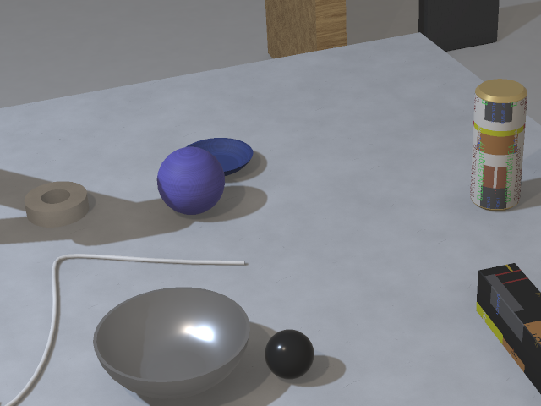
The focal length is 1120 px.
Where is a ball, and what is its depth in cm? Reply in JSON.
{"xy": [190, 180], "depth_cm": 117.2}
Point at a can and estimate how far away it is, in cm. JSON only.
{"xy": [498, 144], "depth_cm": 114.9}
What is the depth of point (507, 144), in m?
1.15
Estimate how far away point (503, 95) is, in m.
1.13
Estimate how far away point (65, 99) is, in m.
1.50
